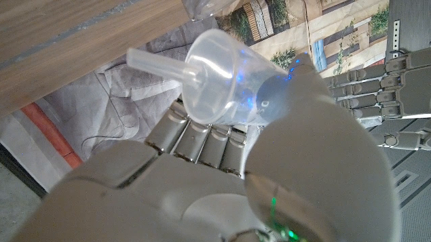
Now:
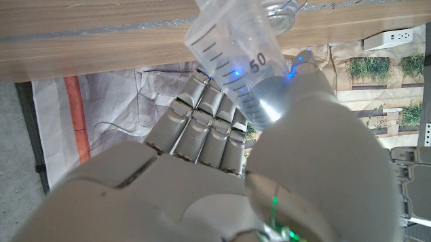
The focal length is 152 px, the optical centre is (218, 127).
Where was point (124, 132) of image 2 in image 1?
[114, 139]
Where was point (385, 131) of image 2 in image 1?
[358, 46]
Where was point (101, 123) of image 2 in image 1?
[86, 140]
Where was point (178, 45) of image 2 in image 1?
[131, 30]
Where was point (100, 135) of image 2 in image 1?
[91, 151]
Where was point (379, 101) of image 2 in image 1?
[349, 17]
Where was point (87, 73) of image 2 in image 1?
[45, 95]
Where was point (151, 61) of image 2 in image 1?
[108, 57]
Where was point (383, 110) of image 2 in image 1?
[354, 26]
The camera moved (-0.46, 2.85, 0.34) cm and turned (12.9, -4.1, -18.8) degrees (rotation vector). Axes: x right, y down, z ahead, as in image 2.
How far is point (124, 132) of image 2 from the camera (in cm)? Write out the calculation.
Same point in image 1: (114, 139)
Lens distortion: small
Without the rotation = (114, 139) rotated by (-12.9, 4.1, 18.8) degrees = (124, 140)
Parallax in y = 140 - 132 = 8 px, too small to triangulate
Estimated depth ≈ 53.9 cm
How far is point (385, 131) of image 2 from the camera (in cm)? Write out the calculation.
Same point in image 1: (358, 46)
Lens distortion: small, but non-square pixels can throw off triangulation
Estimated depth ≈ 67.8 cm
